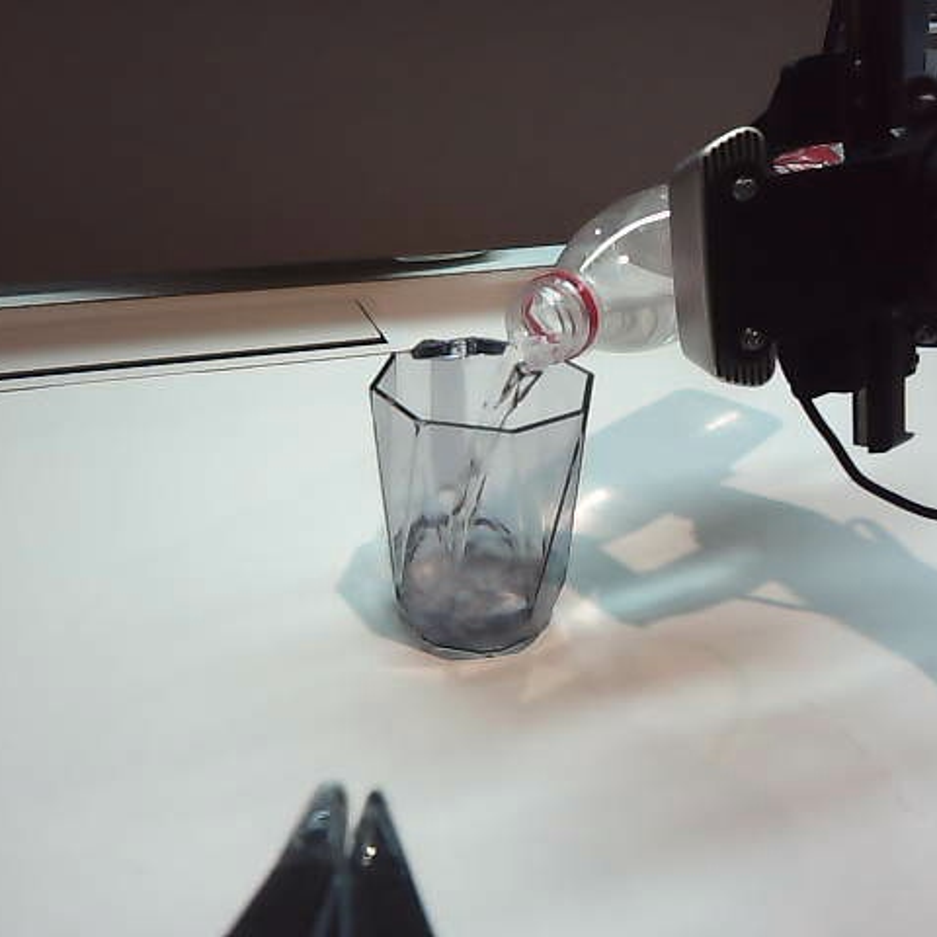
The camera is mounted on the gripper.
### Would you say the mug at (481, 512) is left or right of the gripper?
a) right
b) left
a

### Tool tip moves 10 inches along its heading. Still short of the mug at (481, 512) afterwards?
a) No
b) Yes
a

